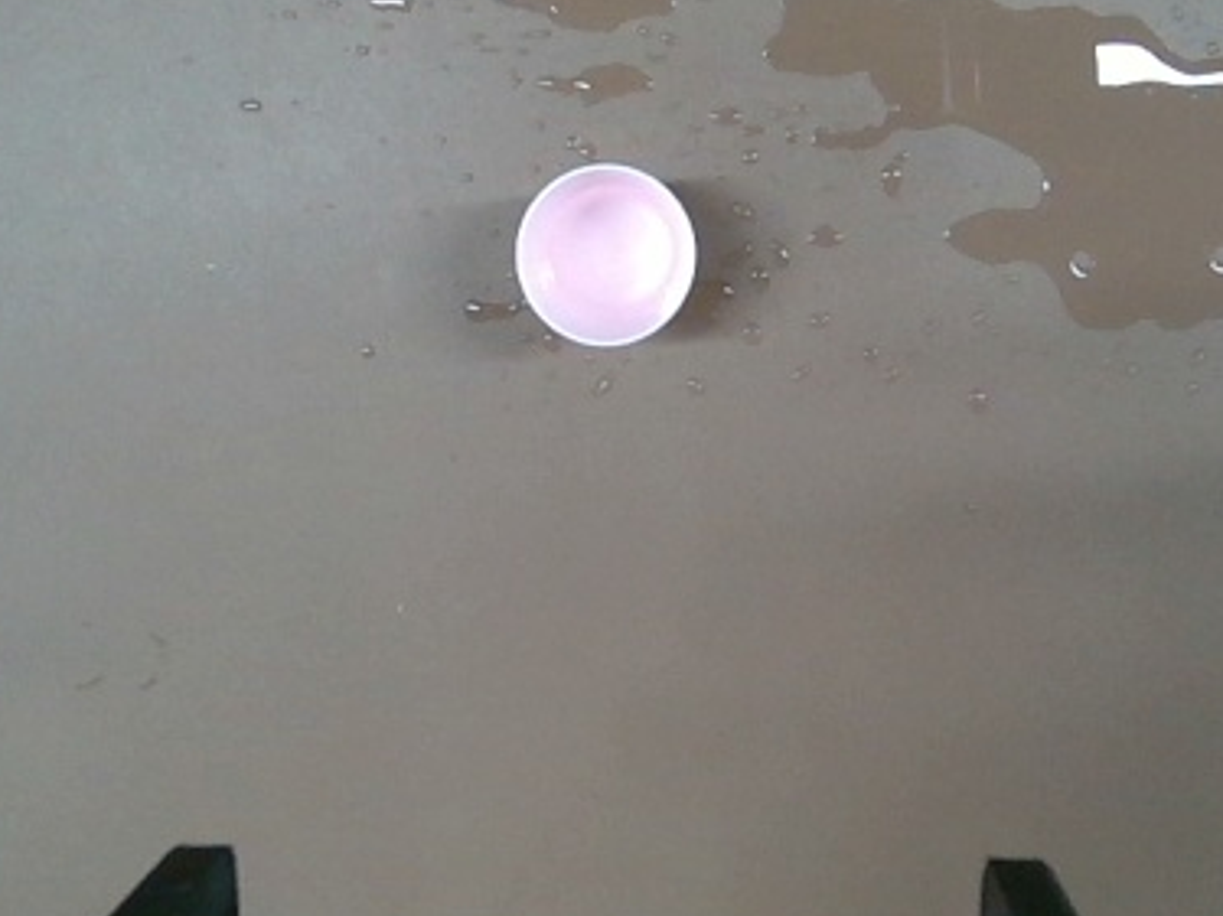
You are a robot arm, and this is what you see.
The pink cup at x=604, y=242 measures 7.6 cm across.
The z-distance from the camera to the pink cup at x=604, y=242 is 56.8 cm.
